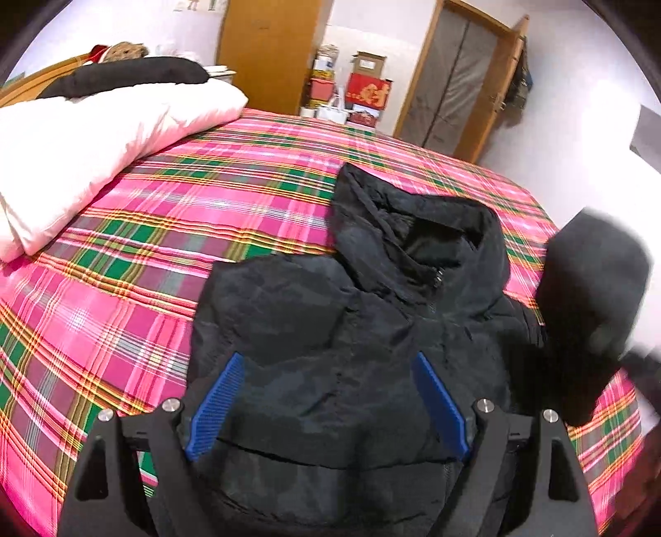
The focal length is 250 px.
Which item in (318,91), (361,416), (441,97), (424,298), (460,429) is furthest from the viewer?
(441,97)

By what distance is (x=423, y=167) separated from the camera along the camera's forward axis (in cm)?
74.5

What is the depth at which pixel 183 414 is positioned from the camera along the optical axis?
0.214 ft

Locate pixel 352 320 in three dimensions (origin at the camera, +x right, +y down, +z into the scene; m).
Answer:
(0.022, 0.031, 0.211)

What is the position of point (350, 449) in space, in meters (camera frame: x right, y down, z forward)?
(0.018, 0.129, 0.166)

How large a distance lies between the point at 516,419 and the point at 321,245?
1.090 feet

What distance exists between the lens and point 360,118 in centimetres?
202.7

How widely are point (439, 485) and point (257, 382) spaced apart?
0.185m

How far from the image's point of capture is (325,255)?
0.303 meters

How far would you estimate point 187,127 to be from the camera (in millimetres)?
541

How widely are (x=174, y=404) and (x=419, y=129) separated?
10.323 ft

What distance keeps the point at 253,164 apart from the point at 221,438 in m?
0.544

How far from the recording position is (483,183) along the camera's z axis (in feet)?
2.619

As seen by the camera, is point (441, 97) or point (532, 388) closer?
point (532, 388)

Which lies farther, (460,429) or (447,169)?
(447,169)

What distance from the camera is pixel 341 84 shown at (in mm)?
1864

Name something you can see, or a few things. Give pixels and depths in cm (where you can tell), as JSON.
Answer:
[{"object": "wood-framed door", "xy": [458, 82]}, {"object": "black hooded puffer jacket", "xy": [350, 338], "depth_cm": 20.4}, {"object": "white wall", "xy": [578, 136]}, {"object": "dark garment", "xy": [124, 79]}, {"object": "wooden wardrobe", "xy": [267, 53]}, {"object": "white duvet", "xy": [90, 153]}]

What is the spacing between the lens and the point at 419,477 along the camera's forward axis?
0.515ft
